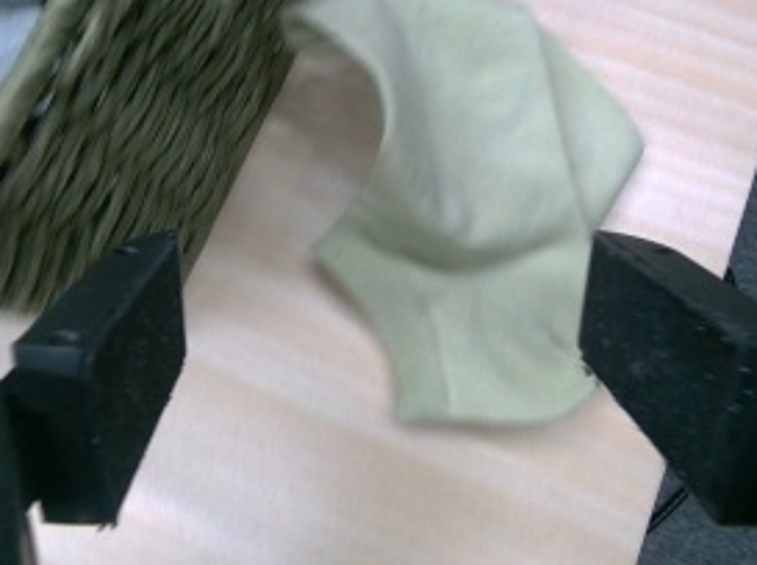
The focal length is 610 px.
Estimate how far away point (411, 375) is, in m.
0.203
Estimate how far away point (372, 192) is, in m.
0.203
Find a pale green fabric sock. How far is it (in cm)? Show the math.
Position in the image: (456, 245)
Edge pixels: (348, 211), (629, 176)
Size in the image = sqrt((629 - 348)^2 + (211 - 176)^2) = 283 px
Actual size: about 9.9 cm
Depth = focal length * actual size / size in the image = 610 * 9.9 / 283 = 21.3 cm
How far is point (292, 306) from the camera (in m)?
0.211
